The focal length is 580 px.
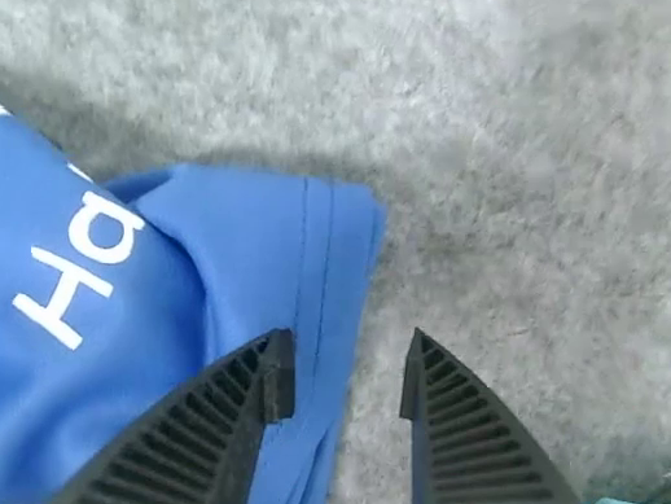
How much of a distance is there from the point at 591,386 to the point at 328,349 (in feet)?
0.27

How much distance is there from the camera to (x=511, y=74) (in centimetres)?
16.1

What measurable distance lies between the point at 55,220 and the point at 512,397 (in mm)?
133

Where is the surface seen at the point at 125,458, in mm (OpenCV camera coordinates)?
(-32, 32, 90)

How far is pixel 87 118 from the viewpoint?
0.503 feet

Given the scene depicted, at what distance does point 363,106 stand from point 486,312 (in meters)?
0.07

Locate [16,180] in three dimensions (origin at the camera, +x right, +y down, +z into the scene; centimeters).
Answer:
(-7.1, -1.6, 13.1)

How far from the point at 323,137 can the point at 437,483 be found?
0.10 meters

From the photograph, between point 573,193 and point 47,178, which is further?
point 573,193

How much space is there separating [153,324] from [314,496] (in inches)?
2.69

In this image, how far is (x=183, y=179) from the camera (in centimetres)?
13.5

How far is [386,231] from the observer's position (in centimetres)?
16.4

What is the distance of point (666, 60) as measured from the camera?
164 mm

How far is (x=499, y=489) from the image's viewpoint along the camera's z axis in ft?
0.28

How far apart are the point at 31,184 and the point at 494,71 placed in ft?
0.39

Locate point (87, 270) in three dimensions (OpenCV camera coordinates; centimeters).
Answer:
(-5.6, 0.4, 13.3)

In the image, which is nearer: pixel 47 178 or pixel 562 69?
pixel 47 178

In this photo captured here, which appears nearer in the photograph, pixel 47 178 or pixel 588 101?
pixel 47 178

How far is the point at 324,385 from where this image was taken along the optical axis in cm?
15.8

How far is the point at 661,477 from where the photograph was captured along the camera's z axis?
182 millimetres

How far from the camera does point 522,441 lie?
0.09m
